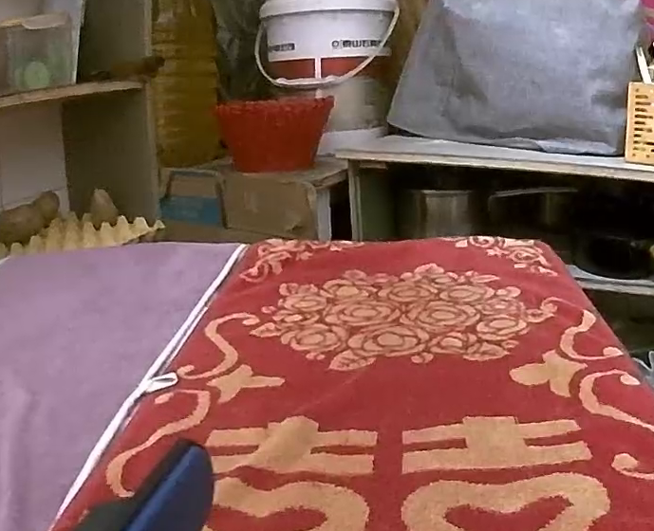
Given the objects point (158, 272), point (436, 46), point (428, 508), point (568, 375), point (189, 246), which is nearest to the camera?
point (428, 508)

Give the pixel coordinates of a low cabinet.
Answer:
[571,177]

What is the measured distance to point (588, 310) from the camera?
0.447 metres

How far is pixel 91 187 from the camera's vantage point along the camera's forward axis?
3.700ft

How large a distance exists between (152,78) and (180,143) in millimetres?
188

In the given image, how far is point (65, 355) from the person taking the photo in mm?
446

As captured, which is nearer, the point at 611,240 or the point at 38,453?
the point at 38,453

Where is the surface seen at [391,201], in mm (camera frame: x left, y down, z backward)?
(-122, -123, -1112)

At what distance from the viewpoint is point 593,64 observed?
0.841m

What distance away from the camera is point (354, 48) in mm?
1141

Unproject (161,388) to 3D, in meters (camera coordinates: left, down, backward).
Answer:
(0.117, 0.083, -0.389)

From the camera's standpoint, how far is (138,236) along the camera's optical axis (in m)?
0.995

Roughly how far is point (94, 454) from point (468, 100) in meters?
0.916

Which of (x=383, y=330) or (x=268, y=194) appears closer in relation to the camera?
(x=383, y=330)

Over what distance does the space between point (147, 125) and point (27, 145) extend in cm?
28.4

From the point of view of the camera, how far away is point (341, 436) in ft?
1.059

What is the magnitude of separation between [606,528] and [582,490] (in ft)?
0.098

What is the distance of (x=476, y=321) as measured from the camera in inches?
17.77
